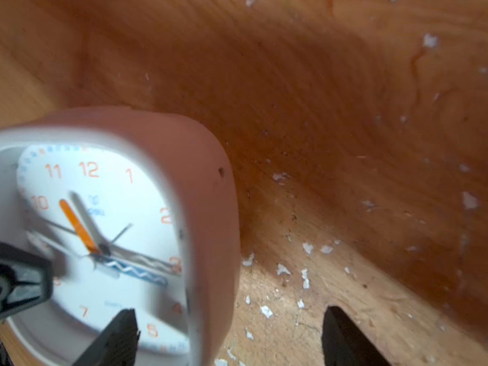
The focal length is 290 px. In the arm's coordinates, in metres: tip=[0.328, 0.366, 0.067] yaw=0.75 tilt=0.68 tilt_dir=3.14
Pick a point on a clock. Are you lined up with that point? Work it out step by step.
Clock: at (102, 187)
Going straight down, the gripper lands at: (285, 273)
Offset right in the picture ≈ -0.057 m
Offset up in the picture ≈ 0.040 m
Picture right, in the arm's axes = (cos(yaw), sin(yaw)) = (cos(0.75), sin(0.75)) = (0.732, 0.682)
Picture up, in the arm's axes = (-sin(yaw), cos(yaw)) = (-0.682, 0.732)
Move = offset right × picture right + offset up × picture up = -0.057 × (0.732, 0.682) + 0.040 × (-0.682, 0.732) = (-0.069, -0.010) m
New position = tip + move = (0.328, 0.366) + (-0.069, -0.010) = (0.259, 0.356) m
Length of the move = √((-0.069)² + (-0.010)²) = 0.070 m
Lined up (within 0.02 m)? 0.070 ≥ 0.02, so no
